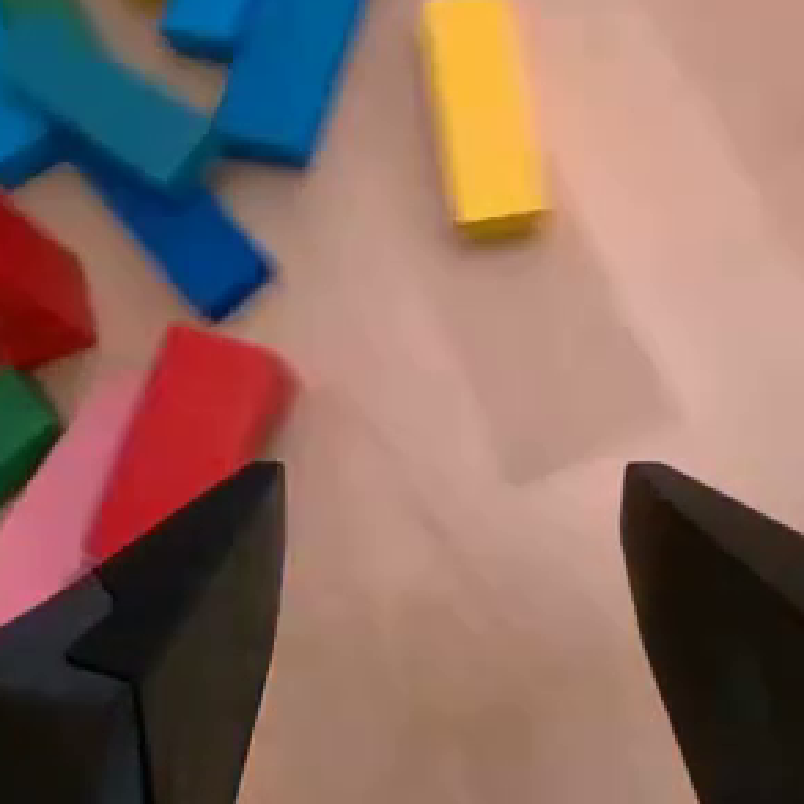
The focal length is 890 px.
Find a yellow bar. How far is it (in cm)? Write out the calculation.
Position in the image: (481, 113)
Endpoints: (433, 124), (531, 106)
Size in pixels = sqrt((531 - 433)^2 + (124 - 106)^2) = 100 px
True size ≈ 2.7 cm
Depth = focal length * true size / size in pixels = 890 * 2.7 / 100 = 24.0 cm
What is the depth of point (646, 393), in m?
0.233
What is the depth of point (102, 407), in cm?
23.8
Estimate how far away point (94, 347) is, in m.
0.257
